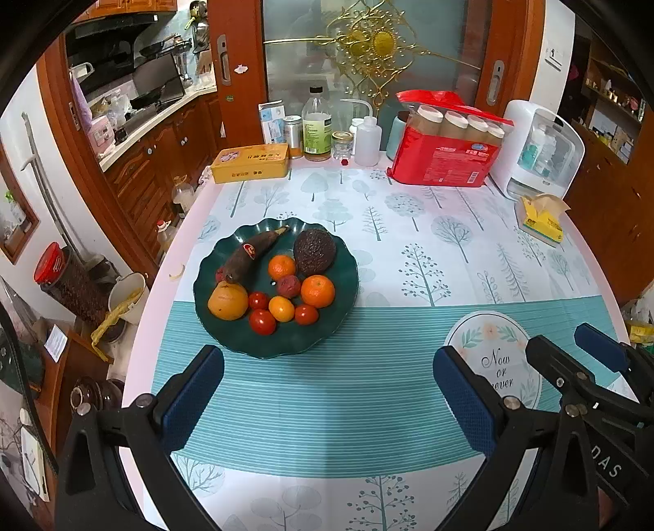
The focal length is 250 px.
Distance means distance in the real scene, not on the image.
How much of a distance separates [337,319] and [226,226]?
285 millimetres

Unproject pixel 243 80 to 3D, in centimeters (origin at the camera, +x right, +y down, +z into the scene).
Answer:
(-21.3, -51.1, 47.7)

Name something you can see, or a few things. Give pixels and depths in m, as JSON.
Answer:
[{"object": "small yellow-orange fruit", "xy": [281, 309], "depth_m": 0.313}, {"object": "bench", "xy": [408, 228], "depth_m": 0.449}, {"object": "large orange fruit", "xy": [228, 302], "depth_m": 0.298}, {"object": "dark brown banana", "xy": [254, 255], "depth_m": 0.356}, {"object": "rough dark avocado", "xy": [313, 251], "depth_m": 0.339}, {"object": "reddish lychee", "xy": [288, 286], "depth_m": 0.323}]

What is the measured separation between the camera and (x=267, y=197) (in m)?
0.499

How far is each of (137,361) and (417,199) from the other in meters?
0.612

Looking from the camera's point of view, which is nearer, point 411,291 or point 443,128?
point 411,291

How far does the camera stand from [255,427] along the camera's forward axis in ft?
0.822

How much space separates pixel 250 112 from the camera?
55.6 centimetres

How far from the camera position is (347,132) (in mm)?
578

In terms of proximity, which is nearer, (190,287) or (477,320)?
(477,320)

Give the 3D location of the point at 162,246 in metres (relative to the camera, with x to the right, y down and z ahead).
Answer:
(-0.992, -0.184, 1.285)

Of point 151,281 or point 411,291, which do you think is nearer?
point 411,291

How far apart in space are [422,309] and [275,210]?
12.66 inches

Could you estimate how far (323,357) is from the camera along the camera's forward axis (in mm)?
307

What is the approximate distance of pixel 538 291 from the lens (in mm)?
368

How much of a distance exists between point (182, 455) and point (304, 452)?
15.7 centimetres

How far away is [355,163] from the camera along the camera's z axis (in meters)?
0.590

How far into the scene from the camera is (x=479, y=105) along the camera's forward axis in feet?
1.663
